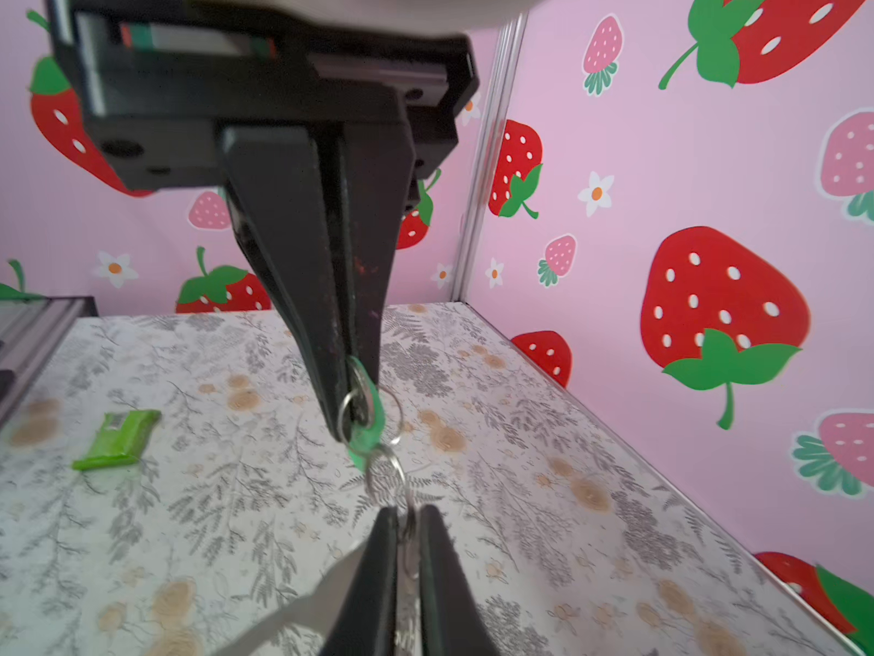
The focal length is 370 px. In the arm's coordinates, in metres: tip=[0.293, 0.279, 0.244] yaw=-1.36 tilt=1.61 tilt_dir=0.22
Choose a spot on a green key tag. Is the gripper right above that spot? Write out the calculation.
Green key tag: at (365, 438)
Going straight down, the gripper lands at: (403, 529)
Offset right in the picture ≈ -0.013 m
Offset up in the picture ≈ 0.017 m
Picture right, in the arm's axes = (cos(yaw), sin(yaw)) = (cos(-1.36), sin(-1.36)) = (0.209, -0.978)
Picture up, in the arm's axes = (-sin(yaw), cos(yaw)) = (0.978, 0.209)
Move = offset right · picture right + offset up · picture up = -0.013 · (0.209, -0.978) + 0.017 · (0.978, 0.209) = (0.014, 0.016) m
New position = tip + move = (0.293, 0.279) + (0.014, 0.016) = (0.307, 0.295) m
Distance to move = √(0.014² + 0.016²) = 0.021 m
Lined up (within 0.02 m)? 0.021 ≥ 0.02, so no
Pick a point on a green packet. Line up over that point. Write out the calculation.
Green packet: at (120, 440)
Going straight down, the gripper lands at: (403, 529)
Offset right in the picture ≈ -0.258 m
Offset up in the picture ≈ 0.233 m
Picture right, in the arm's axes = (cos(yaw), sin(yaw)) = (cos(-1.36), sin(-1.36)) = (0.209, -0.978)
Picture up, in the arm's axes = (-sin(yaw), cos(yaw)) = (0.978, 0.209)
Move = offset right · picture right + offset up · picture up = -0.258 · (0.209, -0.978) + 0.233 · (0.978, 0.209) = (0.174, 0.301) m
New position = tip + move = (0.293, 0.279) + (0.174, 0.301) = (0.467, 0.580) m
Distance to move = √(0.174² + 0.301²) = 0.348 m
Already lined up (within 0.02 m)? 0.348 ≥ 0.02, so no
